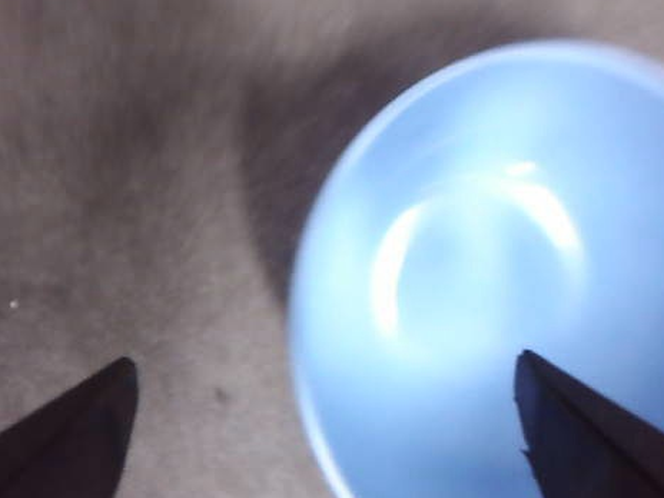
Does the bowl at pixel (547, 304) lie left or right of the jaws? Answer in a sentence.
In this image, the bowl at pixel (547, 304) sits on the gripper's right.
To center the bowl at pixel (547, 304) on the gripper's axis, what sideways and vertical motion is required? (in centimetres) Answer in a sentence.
The in-plane displacement from the gripper axis to the bowl at pixel (547, 304) amounts to 7.0cm to the right and 2.9cm down.
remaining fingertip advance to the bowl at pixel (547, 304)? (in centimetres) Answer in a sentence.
Projected onto the approach axis, the distance from the fingertips to the bowl at pixel (547, 304) comes to 8.2cm.
